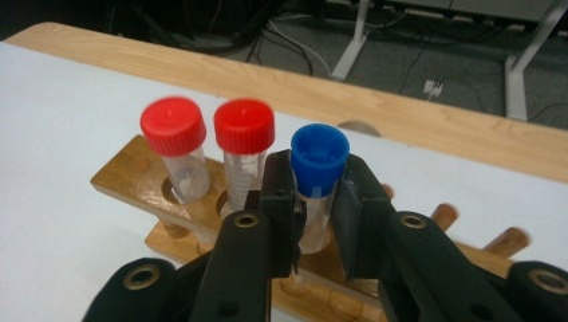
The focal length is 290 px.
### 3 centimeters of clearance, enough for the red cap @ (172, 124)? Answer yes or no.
Yes.

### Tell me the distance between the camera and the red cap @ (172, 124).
Approx. 9.7 centimeters.

